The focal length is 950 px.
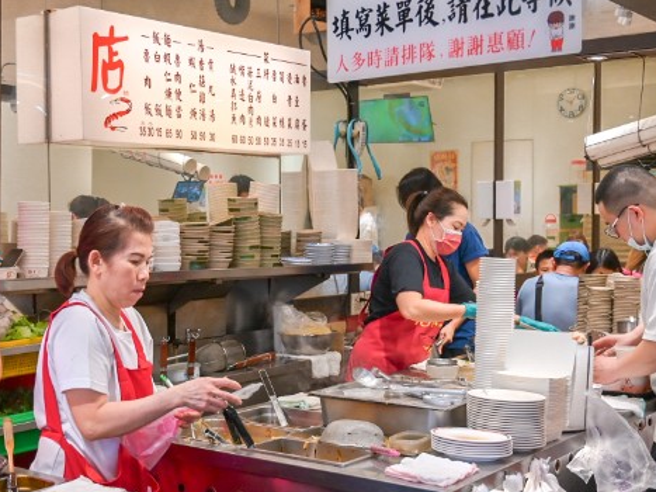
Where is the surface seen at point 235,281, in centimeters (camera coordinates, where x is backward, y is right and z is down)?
(-565, -56, 21)

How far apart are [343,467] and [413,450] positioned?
351 millimetres

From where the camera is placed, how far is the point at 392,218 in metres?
12.7

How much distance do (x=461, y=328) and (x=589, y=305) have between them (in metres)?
0.98

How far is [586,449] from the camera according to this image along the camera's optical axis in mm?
3364

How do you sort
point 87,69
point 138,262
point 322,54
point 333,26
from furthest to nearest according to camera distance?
1. point 322,54
2. point 87,69
3. point 333,26
4. point 138,262

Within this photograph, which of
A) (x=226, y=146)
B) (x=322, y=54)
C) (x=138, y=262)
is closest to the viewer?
(x=138, y=262)

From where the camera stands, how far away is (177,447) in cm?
310

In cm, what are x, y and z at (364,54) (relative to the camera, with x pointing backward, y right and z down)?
(-345, 12, -68)

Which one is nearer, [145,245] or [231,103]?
[145,245]

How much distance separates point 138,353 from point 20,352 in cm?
161

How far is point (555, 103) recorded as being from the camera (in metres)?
12.6

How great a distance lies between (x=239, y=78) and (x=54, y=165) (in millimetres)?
1154

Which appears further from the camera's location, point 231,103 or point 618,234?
point 231,103

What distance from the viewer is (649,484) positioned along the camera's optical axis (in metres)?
3.40

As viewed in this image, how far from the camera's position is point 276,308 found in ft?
19.4

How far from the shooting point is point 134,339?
266 cm

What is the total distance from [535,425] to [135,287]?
141 cm

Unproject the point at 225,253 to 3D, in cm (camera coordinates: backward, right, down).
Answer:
(-521, -57, 4)

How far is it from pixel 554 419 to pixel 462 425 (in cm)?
31

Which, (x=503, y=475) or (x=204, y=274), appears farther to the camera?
(x=204, y=274)

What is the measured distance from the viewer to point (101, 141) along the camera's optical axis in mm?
4443

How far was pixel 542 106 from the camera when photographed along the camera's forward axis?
41.7ft
